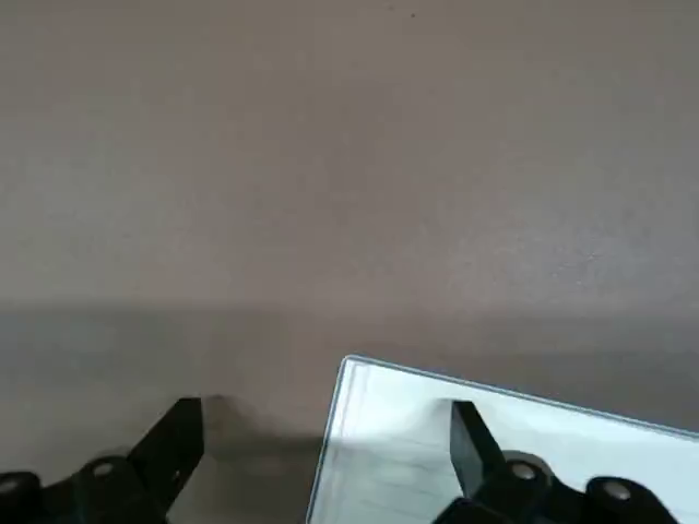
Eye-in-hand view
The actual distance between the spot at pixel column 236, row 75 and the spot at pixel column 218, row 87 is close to 0.8 cm.
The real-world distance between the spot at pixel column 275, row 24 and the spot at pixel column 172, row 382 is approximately 14.0 cm.
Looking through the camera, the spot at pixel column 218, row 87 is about 16.0 cm away.
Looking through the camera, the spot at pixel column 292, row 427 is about 15.1 cm away.
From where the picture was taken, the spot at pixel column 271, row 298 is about 15.5 cm away.
